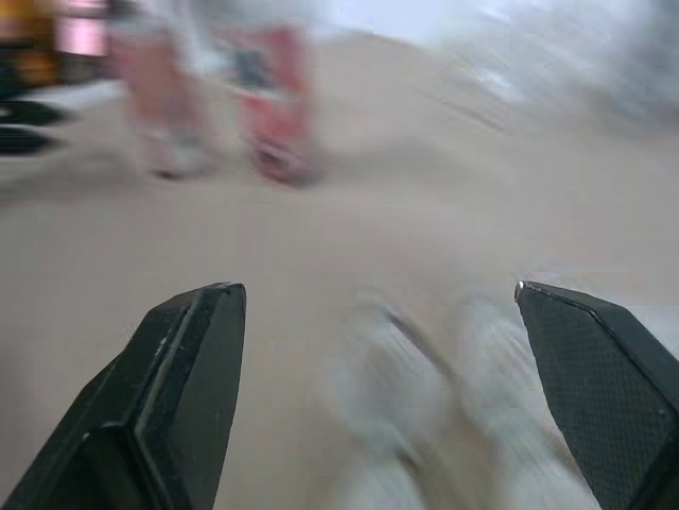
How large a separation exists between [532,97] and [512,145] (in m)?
0.061

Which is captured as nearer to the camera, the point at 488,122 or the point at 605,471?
the point at 605,471

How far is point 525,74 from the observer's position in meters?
0.458

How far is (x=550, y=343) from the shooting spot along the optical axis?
0.288 feet

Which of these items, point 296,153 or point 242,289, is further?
point 296,153

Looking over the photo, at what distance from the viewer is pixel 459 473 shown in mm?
195

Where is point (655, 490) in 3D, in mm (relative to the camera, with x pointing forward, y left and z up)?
(60, -46, -34)

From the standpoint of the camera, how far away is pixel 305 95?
1.217ft

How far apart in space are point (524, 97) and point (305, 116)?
252 mm

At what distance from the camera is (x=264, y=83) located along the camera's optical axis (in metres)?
0.351

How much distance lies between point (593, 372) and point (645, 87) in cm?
49.3

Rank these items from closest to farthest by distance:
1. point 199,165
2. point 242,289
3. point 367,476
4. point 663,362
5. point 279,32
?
point 663,362, point 242,289, point 367,476, point 279,32, point 199,165

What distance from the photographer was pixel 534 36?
0.485 meters

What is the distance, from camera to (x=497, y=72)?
0.479 meters

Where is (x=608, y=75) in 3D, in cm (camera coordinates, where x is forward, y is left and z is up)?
(44.5, -29.3, 19.7)

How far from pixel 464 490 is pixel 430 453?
22 millimetres

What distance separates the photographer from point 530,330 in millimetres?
97

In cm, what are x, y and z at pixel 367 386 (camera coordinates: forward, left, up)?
(23.3, -1.6, -7.2)

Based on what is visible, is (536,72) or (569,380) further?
(536,72)

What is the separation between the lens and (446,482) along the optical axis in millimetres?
193

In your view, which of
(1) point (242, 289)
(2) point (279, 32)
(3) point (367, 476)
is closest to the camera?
(1) point (242, 289)

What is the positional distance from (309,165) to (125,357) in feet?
1.191

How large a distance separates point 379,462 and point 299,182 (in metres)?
0.279
